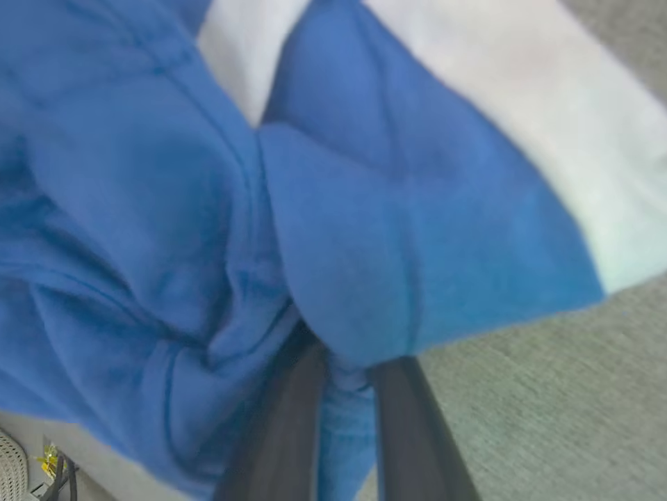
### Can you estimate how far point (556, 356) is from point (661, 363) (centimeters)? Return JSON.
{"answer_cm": 2.4}

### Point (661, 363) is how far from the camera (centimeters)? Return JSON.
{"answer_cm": 8.4}

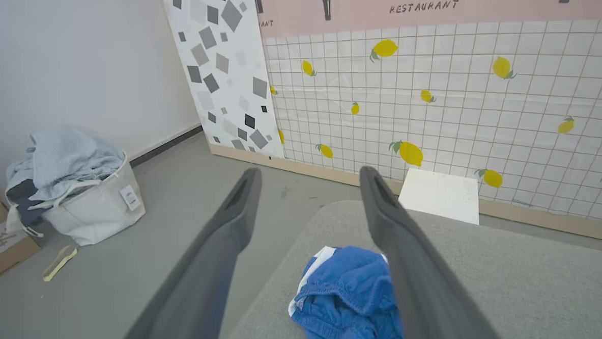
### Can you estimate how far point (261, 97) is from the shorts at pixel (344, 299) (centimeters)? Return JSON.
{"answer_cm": 97.4}

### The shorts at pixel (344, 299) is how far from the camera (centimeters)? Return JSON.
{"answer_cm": 26.8}

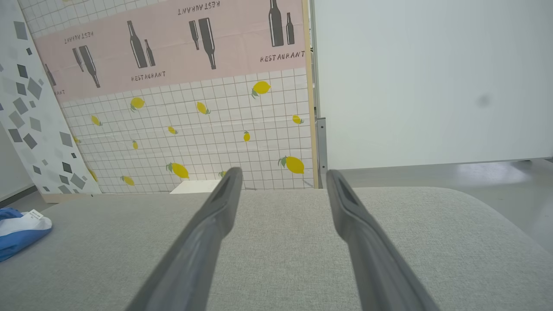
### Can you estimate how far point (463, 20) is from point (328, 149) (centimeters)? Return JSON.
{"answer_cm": 76.2}

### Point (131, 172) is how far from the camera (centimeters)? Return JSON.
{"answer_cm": 115.2}

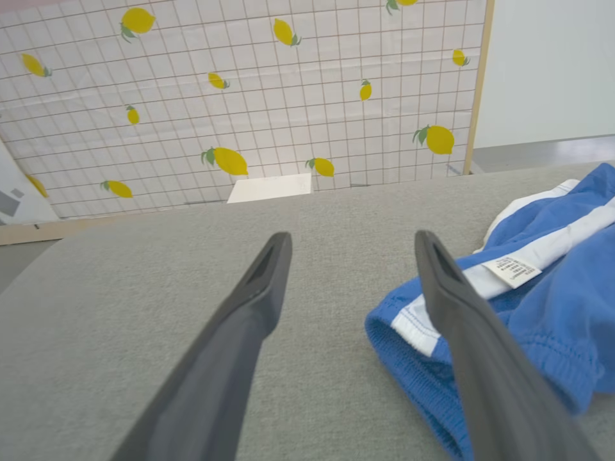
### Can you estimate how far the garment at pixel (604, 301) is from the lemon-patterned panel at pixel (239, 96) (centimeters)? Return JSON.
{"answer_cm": 80.7}

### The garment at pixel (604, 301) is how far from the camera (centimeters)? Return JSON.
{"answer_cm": 15.9}

